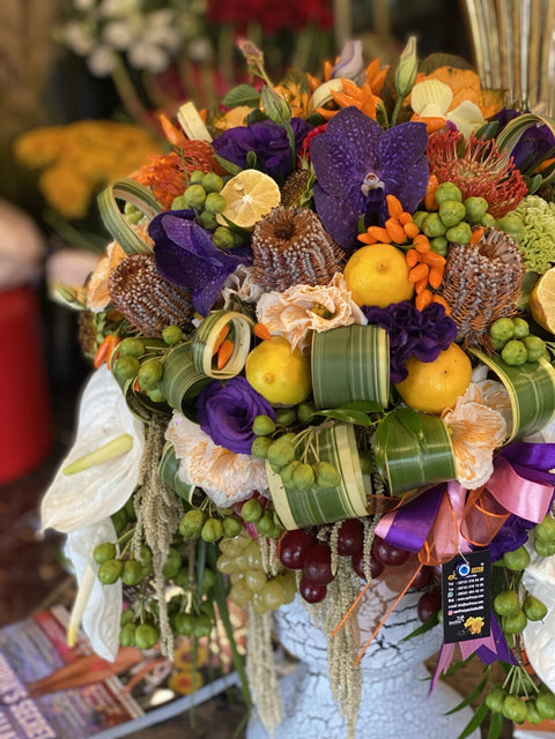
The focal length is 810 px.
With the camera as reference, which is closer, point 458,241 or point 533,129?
point 458,241

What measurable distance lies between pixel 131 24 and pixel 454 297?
1993mm

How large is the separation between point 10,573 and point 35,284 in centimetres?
88

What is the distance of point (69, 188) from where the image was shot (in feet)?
7.07

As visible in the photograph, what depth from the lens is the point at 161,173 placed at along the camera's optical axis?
0.77 meters

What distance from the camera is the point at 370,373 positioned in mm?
629

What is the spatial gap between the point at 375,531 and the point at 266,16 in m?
1.94

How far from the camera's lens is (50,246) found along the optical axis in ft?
7.98

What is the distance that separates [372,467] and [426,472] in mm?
52

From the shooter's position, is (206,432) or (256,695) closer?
(206,432)

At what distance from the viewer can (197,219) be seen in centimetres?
70

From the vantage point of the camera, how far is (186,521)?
71 centimetres

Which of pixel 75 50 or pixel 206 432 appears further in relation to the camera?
pixel 75 50

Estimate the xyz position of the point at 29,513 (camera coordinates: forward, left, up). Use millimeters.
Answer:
(2021, 617, -358)

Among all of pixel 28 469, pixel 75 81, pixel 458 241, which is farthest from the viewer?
pixel 75 81

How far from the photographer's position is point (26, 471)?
2.24 m

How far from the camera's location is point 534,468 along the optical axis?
2.29 feet

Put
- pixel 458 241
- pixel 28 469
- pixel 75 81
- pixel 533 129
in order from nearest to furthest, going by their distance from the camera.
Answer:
1. pixel 458 241
2. pixel 533 129
3. pixel 28 469
4. pixel 75 81

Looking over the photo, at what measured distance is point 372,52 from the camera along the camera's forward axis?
7.76 ft

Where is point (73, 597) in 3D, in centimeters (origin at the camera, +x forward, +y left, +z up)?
(121, 30, -34)

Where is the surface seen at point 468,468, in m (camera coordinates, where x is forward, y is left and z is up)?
(0.65, -0.15, -0.08)

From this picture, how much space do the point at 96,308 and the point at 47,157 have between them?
151 cm

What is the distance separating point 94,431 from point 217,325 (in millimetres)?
249
